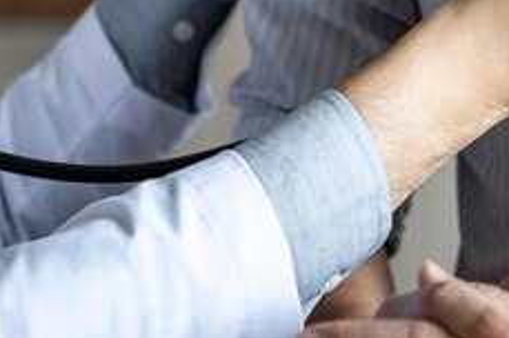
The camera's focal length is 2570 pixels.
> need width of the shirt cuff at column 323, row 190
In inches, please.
2.5
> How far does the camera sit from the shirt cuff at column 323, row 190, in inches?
52.5
